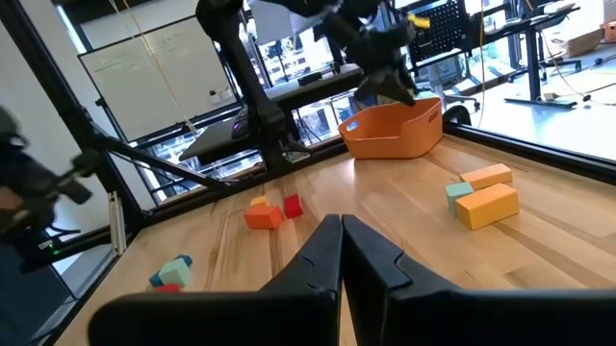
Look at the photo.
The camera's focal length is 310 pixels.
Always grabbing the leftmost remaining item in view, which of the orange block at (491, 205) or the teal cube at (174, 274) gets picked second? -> the orange block
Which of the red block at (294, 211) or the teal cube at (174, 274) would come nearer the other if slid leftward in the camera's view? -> the red block
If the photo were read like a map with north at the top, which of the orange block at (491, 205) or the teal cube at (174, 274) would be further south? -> the teal cube
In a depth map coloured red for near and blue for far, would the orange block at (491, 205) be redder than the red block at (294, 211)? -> yes
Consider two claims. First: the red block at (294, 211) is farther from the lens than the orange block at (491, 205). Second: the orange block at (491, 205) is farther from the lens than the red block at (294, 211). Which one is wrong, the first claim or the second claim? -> the second claim
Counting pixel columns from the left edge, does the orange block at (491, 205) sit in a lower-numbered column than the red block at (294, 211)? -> no
